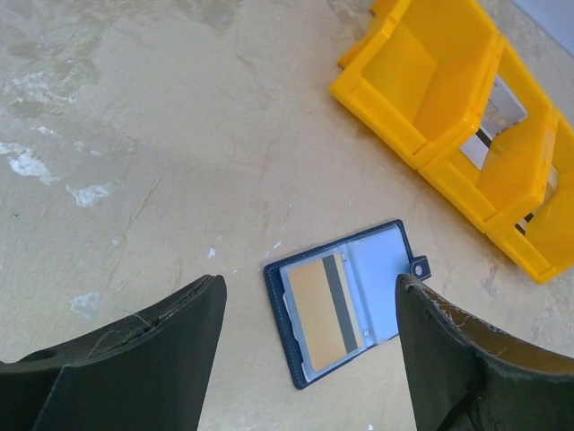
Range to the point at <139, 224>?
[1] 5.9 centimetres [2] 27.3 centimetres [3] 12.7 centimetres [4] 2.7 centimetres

[2] 27.3 centimetres

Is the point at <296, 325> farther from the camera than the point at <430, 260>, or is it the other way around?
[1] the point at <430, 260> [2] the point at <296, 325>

[1] the point at <430, 260>

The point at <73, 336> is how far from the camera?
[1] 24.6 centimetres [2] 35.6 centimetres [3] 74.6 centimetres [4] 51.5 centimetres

[1] 24.6 centimetres

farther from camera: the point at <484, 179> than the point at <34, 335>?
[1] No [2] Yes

[2] Yes

